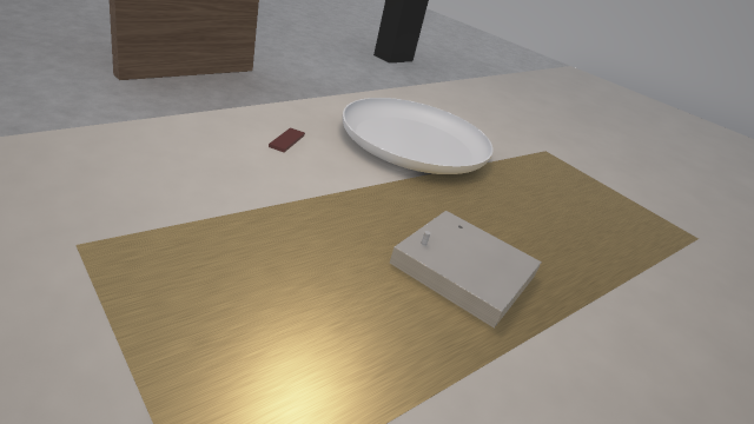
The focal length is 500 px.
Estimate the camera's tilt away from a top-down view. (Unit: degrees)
59 deg
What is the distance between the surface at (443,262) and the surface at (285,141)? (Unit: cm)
27.5 cm
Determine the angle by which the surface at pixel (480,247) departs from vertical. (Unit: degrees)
90 deg
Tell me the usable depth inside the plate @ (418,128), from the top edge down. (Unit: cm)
2.2 cm
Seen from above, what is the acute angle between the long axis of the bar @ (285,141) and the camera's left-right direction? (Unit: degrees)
74 deg
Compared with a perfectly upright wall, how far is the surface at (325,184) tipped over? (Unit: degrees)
90 deg
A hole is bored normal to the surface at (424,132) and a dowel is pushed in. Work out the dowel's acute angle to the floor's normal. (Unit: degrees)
0 deg
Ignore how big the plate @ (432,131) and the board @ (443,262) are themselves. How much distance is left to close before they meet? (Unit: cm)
9.6 cm
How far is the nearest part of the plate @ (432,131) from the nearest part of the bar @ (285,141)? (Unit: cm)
5.3 cm
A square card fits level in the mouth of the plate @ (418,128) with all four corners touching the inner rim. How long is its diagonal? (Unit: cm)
21.1 cm
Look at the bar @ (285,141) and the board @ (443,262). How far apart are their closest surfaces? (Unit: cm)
20.9 cm
